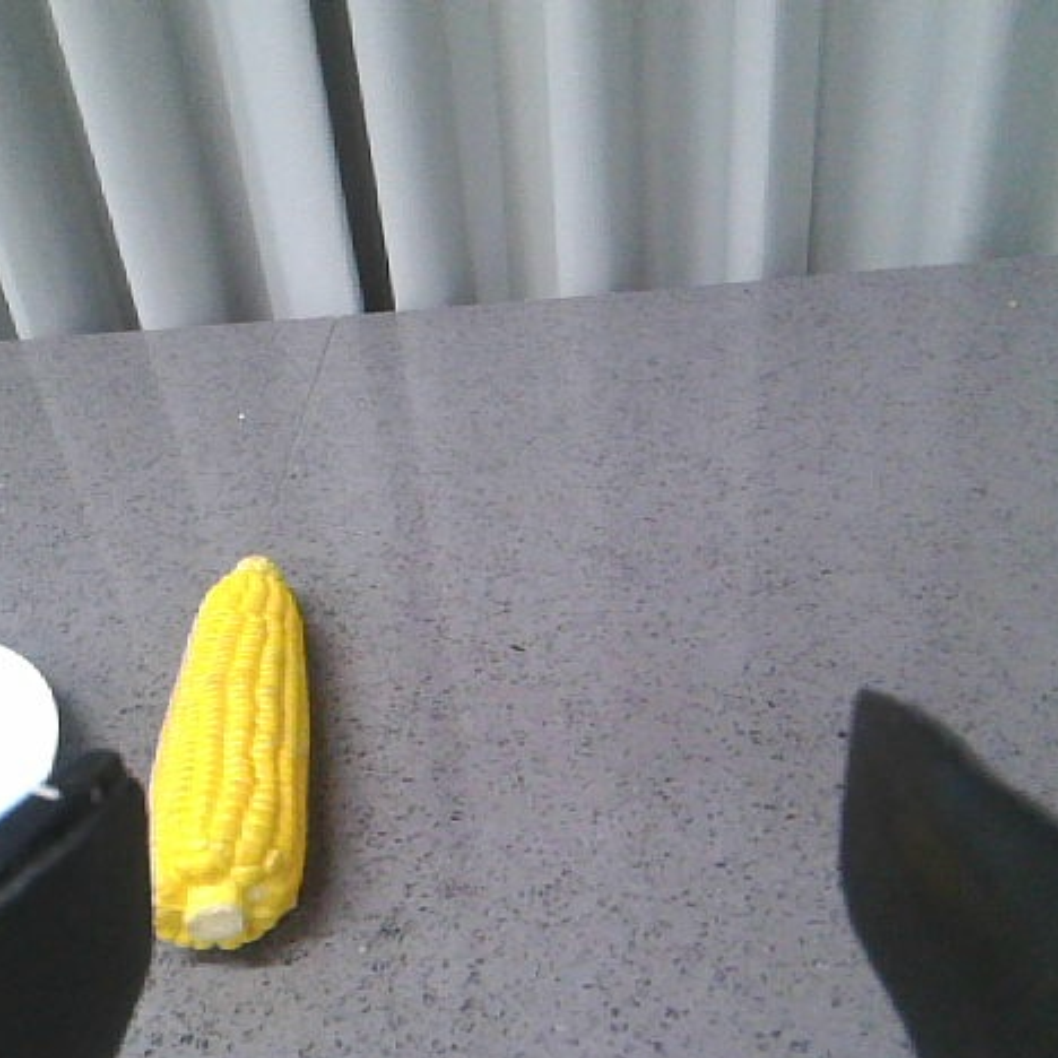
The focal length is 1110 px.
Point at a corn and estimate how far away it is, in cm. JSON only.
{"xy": [229, 774], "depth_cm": 34.0}
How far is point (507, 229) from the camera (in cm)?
74.7
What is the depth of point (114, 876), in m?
0.10
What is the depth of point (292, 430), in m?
0.62
